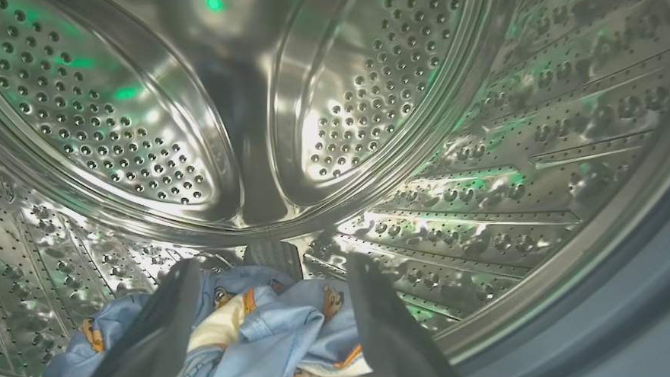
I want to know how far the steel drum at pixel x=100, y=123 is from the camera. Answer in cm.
35.4 centimetres.
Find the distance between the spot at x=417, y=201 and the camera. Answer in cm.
41.2 centimetres.
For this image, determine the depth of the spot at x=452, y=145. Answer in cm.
41.2 centimetres.
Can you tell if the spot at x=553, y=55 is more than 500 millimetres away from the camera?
Nope.
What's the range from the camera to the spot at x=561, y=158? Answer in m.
0.308 metres.
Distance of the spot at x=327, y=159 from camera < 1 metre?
Yep.
